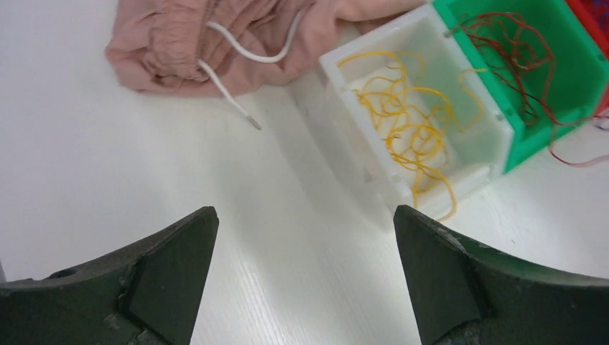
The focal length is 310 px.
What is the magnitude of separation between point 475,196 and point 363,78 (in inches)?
7.10

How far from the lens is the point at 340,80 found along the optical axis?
0.878ft

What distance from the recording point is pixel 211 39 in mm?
298

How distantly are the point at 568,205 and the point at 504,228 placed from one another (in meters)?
0.083

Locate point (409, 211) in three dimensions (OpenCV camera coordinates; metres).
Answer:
(0.042, 0.016, 0.131)

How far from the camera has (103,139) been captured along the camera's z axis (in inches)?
12.53

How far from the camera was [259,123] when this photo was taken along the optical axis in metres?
0.334

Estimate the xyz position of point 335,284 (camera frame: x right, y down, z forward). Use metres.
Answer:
(0.027, 0.113, 0.315)

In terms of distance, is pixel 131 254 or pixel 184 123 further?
pixel 184 123

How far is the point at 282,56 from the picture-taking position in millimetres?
306

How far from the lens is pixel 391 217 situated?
33.0 cm

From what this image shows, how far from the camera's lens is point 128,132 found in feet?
1.054

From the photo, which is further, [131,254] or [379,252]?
[379,252]

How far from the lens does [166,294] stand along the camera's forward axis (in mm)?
95

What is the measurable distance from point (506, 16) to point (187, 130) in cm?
35.6

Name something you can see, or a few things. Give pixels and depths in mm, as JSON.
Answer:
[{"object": "white drawstring", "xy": [264, 59], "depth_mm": 292}, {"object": "white bin", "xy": [349, 108], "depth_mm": 264}, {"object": "green bin", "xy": [546, 134], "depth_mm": 311}, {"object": "crumpled pink garment", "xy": [179, 43], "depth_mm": 269}]

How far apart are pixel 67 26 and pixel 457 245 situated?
43.1cm
